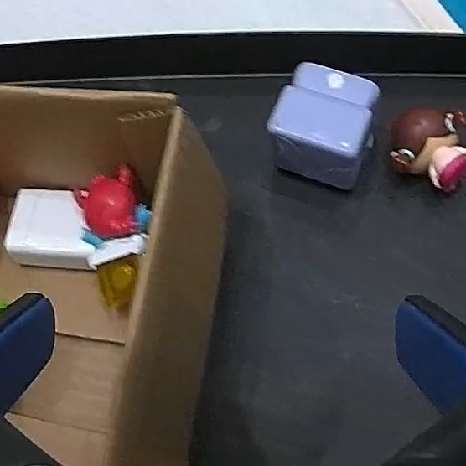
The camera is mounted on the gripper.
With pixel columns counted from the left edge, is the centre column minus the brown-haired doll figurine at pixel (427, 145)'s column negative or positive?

negative

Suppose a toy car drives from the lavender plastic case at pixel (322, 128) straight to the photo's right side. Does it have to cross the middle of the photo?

no

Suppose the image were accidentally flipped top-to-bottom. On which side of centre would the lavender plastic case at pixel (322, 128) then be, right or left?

right

